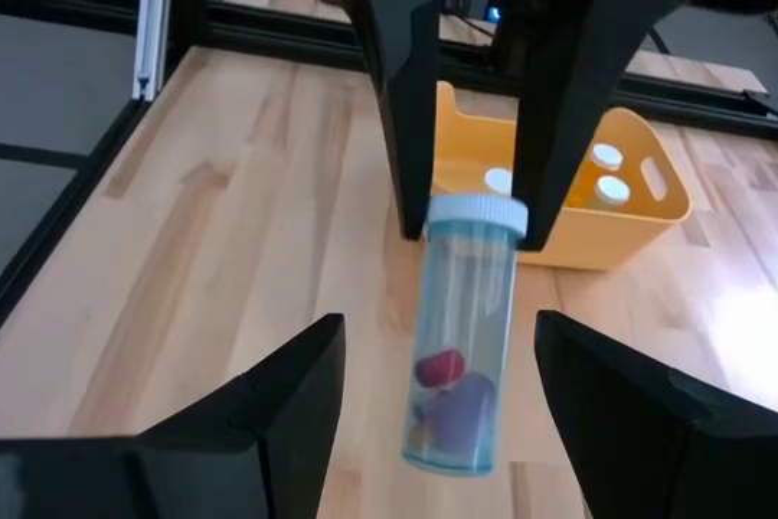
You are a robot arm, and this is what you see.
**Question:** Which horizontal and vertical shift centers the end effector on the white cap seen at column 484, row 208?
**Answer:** 0.6 cm right, then 3.0 cm up

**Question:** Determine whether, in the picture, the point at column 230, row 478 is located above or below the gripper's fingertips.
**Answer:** below

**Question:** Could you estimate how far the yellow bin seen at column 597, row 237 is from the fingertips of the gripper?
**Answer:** 26.2 cm

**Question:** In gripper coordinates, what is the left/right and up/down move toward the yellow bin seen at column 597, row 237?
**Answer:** 12.5 cm right, then 5.0 cm down

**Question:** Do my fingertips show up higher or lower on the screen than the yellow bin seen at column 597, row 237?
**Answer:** lower

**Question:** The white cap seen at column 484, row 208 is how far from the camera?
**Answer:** 10.0 cm

